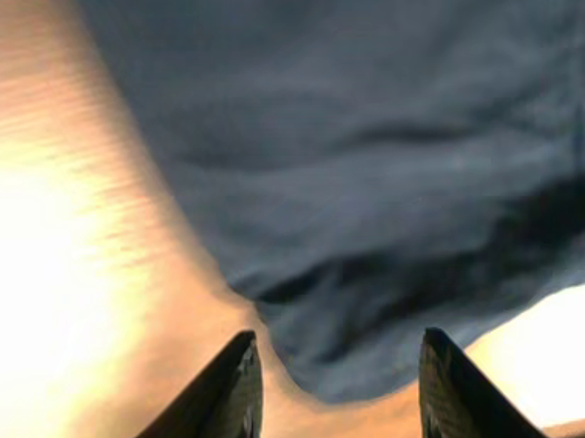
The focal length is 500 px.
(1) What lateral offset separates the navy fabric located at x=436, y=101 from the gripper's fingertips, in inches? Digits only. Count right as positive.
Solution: +1.1
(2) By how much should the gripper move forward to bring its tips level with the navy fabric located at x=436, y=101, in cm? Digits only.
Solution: 7.7
